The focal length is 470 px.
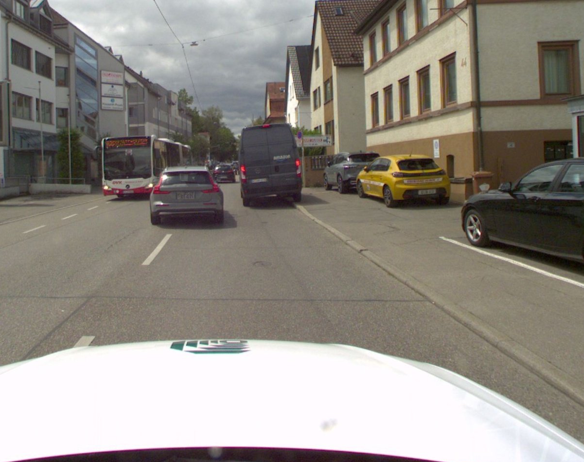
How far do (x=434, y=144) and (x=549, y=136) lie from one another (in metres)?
3.27

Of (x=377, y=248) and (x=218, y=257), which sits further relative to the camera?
(x=377, y=248)

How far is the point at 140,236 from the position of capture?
9656 mm

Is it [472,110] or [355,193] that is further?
[355,193]

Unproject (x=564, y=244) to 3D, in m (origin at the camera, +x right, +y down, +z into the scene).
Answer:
(3.27, 0.11, 6.70)

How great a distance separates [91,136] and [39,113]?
20.3 ft

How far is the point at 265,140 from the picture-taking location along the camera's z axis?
1566cm

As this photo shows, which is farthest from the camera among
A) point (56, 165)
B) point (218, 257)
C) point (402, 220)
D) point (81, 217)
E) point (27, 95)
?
point (56, 165)

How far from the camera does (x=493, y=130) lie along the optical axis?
46.7ft

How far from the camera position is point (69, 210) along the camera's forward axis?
16351mm

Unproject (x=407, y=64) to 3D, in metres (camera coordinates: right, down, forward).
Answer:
(4.26, -6.31, 18.45)

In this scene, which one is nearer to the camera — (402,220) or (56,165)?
(402,220)

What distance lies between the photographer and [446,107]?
50.9 ft

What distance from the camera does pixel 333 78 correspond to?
30.0 metres

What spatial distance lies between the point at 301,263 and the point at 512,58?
10379 millimetres

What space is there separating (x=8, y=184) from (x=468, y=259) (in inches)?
886

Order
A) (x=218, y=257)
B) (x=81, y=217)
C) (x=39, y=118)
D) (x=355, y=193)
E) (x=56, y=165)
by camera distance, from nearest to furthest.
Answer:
(x=218, y=257) < (x=81, y=217) < (x=355, y=193) < (x=39, y=118) < (x=56, y=165)

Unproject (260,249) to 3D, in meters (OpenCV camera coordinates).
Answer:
(-0.62, 0.31, 8.42)

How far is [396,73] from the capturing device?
1967cm

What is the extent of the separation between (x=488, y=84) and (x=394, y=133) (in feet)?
21.0

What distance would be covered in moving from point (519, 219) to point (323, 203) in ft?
28.6

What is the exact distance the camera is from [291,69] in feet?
162

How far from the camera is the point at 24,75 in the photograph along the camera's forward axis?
26.4 meters
